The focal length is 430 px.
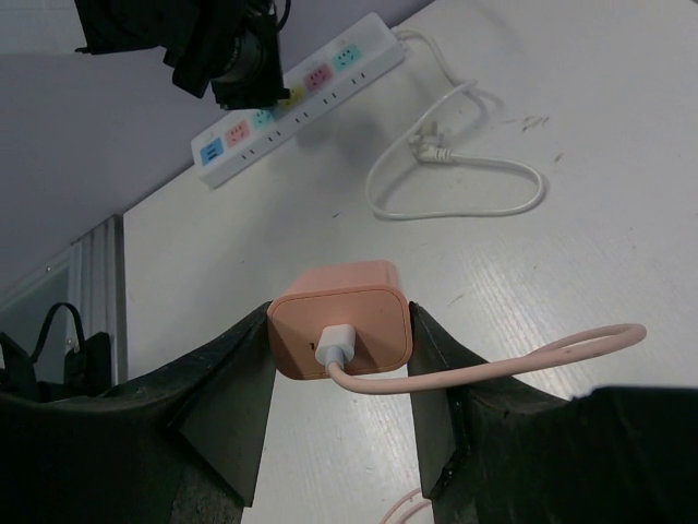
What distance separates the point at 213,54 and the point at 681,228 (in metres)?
0.38

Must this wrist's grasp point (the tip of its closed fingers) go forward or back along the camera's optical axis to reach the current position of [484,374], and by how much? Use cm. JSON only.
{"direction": "back", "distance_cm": 6.6}

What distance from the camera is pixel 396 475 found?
335 mm

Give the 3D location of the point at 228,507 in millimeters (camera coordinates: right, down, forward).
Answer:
(-28, 53, 91)

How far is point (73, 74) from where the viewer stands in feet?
1.57

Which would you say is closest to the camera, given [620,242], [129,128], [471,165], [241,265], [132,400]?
[132,400]

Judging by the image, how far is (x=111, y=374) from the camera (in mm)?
510

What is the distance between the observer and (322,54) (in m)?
0.55

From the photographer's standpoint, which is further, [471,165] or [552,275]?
[471,165]

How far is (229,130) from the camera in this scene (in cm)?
56.2

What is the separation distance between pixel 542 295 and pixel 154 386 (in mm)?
323

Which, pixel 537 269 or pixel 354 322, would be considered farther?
pixel 537 269

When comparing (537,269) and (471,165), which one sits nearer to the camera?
(537,269)

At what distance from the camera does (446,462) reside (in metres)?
0.08

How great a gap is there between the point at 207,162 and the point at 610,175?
0.46m

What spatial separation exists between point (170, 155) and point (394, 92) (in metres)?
0.33

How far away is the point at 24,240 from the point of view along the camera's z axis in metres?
0.63

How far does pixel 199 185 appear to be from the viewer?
594 mm

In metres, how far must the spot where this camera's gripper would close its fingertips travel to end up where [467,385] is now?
0.07

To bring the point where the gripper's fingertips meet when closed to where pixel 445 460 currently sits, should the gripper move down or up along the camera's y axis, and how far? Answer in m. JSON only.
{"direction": "down", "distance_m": 0.017}

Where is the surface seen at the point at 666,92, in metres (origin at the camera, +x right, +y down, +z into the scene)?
(0.265, -0.144, 0.363)

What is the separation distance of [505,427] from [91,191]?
0.69 m

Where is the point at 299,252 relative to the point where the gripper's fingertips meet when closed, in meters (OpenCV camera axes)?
(-0.058, -0.026, 0.318)

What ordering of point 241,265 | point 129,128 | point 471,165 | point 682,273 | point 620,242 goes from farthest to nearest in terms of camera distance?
point 129,128
point 241,265
point 471,165
point 620,242
point 682,273

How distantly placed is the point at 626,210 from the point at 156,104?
1.750ft

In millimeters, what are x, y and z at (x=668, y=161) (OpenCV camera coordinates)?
(249, -79, 341)

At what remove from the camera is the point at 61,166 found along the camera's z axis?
0.56 m
